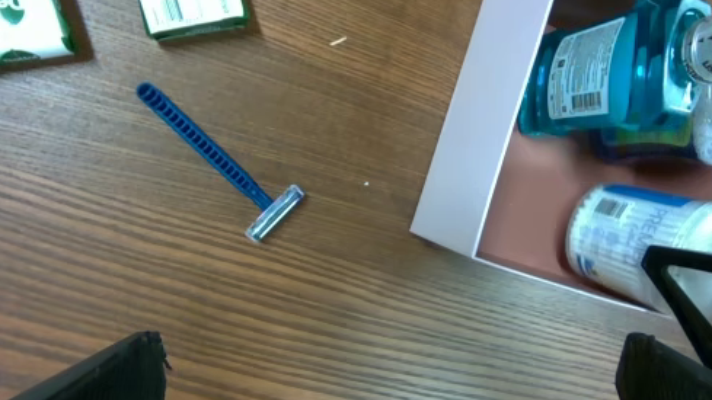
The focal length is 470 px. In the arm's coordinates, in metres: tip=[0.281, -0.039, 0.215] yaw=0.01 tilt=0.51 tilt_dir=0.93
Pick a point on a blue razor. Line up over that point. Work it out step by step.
Blue razor: at (274, 208)
Where the gripper would land: (280, 223)
Gap right in the image ~ -0.004 m
Gap up in the image ~ 0.010 m
Image right, in the arm's axes = (cos(yaw), sin(yaw)) = (cos(0.01), sin(0.01)) = (1.000, 0.010)
Image up, in the arm's axes = (-sin(yaw), cos(yaw)) = (-0.010, 1.000)
Move = gap right * image right + gap up * image up = -0.004 * (1.000, 0.010) + 0.010 * (-0.010, 1.000) = (-0.004, 0.010) m
New position = tip + move = (0.281, -0.039) + (-0.004, 0.010) = (0.277, -0.029) m
Length of the move = sqrt((-0.004)**2 + 0.010**2) = 0.011 m
Lined up before the move (within 0.02 m)? 0.011 < 0.02, so yes
